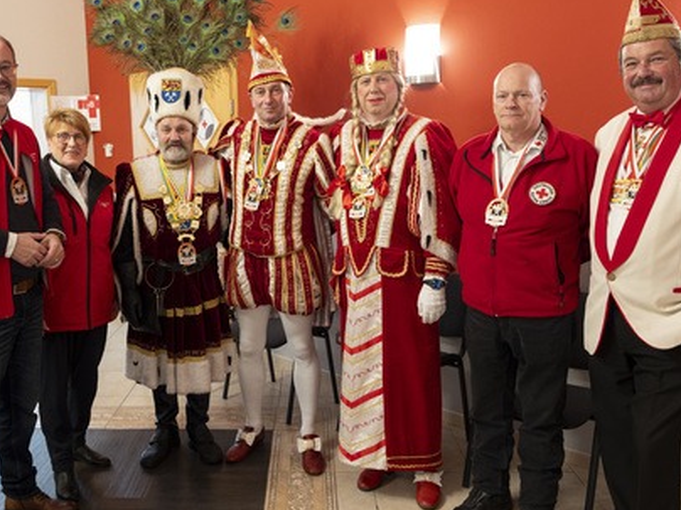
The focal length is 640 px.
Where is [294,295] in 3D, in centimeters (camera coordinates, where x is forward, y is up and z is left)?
(281, -18, 21)

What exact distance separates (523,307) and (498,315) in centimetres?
10

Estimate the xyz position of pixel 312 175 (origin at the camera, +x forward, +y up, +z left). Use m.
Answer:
(2.81, 0.35, 0.12)

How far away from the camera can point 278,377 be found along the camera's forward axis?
4.34m

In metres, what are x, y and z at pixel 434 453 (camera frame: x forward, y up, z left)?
(2.75, -0.84, -0.39)

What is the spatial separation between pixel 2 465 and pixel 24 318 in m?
0.67

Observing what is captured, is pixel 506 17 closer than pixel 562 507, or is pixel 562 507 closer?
pixel 562 507

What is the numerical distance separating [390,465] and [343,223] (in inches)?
40.9

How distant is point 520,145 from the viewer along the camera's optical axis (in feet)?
7.68

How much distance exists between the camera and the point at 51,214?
2.26m

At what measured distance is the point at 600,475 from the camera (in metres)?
3.06

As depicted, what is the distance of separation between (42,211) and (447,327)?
202 cm

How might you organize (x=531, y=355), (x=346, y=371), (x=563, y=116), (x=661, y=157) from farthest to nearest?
1. (x=563, y=116)
2. (x=346, y=371)
3. (x=531, y=355)
4. (x=661, y=157)

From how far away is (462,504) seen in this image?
266 cm

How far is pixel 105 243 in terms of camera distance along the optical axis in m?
2.64

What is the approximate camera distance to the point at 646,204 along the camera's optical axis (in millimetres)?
1981

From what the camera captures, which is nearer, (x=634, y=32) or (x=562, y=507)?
(x=634, y=32)

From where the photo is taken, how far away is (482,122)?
3752 millimetres

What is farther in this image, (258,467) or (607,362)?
(258,467)

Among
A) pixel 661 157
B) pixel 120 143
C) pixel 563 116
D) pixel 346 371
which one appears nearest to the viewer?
pixel 661 157

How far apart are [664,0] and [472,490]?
2.29m

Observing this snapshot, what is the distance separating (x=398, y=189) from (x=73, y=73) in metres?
5.38

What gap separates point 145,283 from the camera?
9.19 ft
